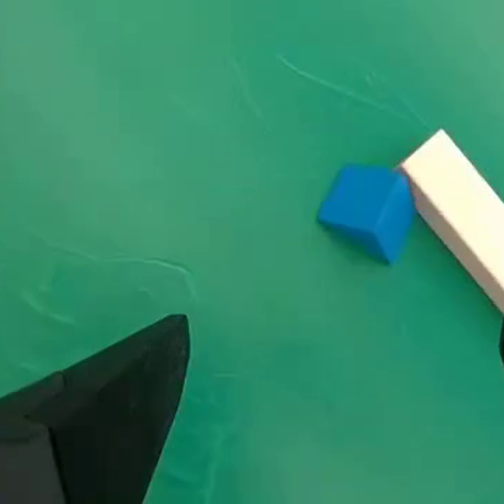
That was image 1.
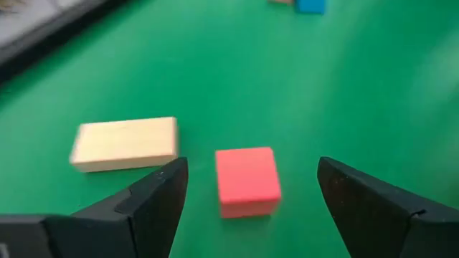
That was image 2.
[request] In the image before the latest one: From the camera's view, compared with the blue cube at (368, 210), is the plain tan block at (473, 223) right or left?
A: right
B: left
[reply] A
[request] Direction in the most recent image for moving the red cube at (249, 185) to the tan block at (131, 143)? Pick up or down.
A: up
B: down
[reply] A
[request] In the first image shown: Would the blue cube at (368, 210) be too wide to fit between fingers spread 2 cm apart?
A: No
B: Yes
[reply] B
